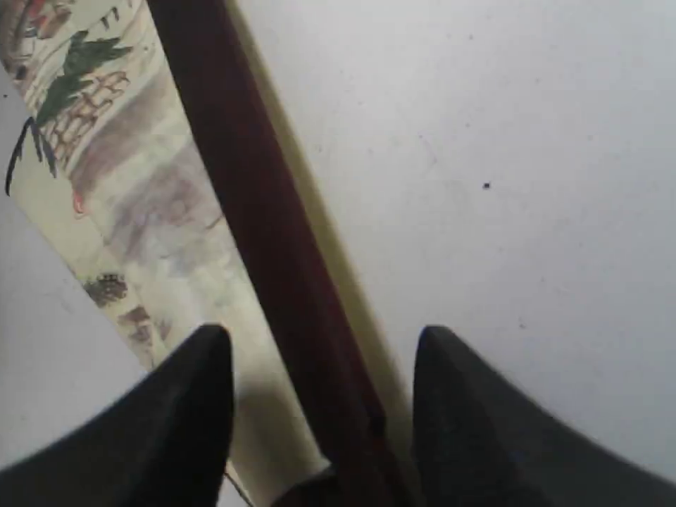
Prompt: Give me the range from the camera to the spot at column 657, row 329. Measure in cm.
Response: Roughly 10.0 cm.

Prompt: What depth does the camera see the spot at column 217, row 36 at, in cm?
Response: Somewhere near 16.7 cm.

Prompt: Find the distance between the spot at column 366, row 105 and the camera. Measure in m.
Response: The spot at column 366, row 105 sits about 0.142 m away.

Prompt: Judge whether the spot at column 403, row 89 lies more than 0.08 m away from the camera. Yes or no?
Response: yes

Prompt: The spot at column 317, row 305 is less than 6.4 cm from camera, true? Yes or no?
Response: no

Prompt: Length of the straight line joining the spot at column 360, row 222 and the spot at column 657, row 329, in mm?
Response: Straight line: 63 mm.

